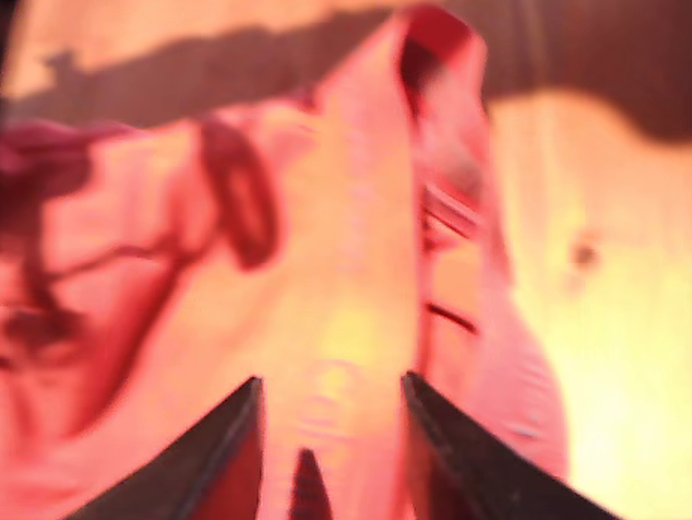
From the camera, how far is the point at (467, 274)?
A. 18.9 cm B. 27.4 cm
A. 18.9 cm
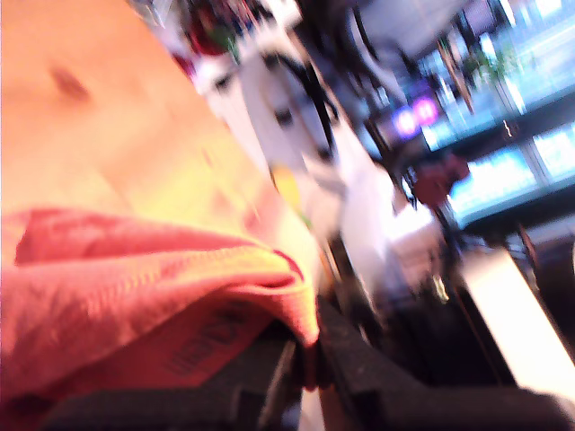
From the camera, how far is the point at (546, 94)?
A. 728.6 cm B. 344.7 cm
B. 344.7 cm
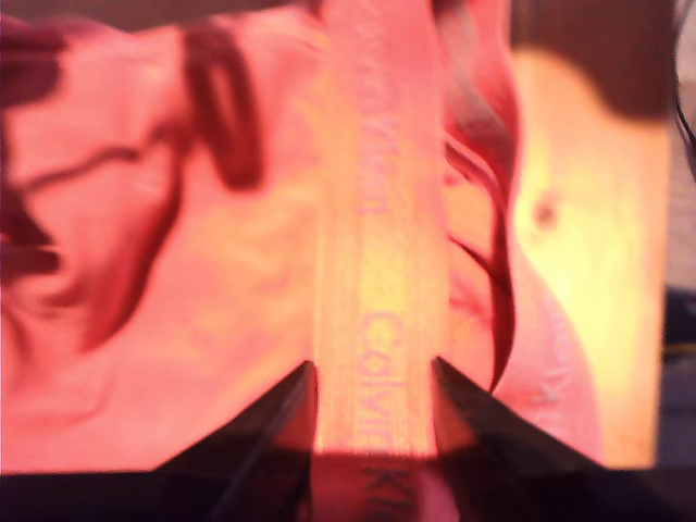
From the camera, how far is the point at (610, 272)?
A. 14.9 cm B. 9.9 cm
A. 14.9 cm
